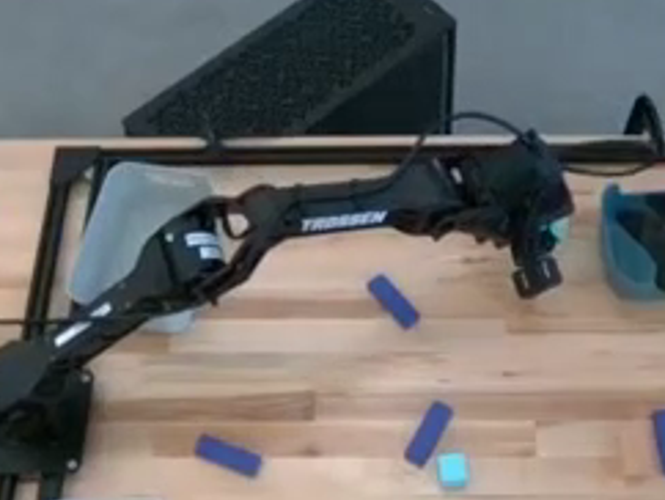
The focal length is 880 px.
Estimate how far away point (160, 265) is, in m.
0.837
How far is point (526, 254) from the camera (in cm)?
102.9
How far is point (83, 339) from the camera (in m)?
0.876
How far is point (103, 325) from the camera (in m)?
0.867
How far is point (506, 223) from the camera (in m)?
0.985
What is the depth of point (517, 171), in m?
0.911
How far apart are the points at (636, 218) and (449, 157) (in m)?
0.234
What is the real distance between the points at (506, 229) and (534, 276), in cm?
6.6
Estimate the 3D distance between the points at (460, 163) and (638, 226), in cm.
23.3
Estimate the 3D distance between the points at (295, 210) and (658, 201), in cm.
34.4
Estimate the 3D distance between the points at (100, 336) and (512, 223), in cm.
45.4
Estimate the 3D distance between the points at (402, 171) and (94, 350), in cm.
36.3
